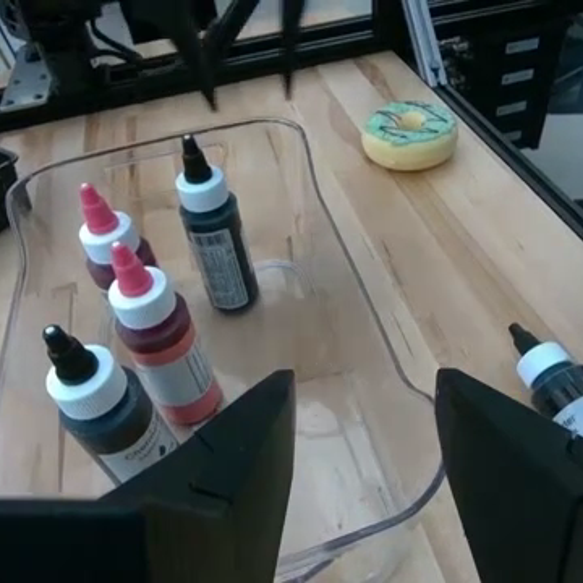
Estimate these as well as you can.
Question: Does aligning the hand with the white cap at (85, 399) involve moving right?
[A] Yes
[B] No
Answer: B

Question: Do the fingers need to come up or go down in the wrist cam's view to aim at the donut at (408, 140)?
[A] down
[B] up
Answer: B

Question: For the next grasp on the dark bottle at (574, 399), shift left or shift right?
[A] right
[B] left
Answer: A

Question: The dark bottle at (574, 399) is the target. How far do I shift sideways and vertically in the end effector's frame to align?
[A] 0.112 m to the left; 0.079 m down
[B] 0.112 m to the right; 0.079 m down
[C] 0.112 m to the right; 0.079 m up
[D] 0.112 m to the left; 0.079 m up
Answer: B

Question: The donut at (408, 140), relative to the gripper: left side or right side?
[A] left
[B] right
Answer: B

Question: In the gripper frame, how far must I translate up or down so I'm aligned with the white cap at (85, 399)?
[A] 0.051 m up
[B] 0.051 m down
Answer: B

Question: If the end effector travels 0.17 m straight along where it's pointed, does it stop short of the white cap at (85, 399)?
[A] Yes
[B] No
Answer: B

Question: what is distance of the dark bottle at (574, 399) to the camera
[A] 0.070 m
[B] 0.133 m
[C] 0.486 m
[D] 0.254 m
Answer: D

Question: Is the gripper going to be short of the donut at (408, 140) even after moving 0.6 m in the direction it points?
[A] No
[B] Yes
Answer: A

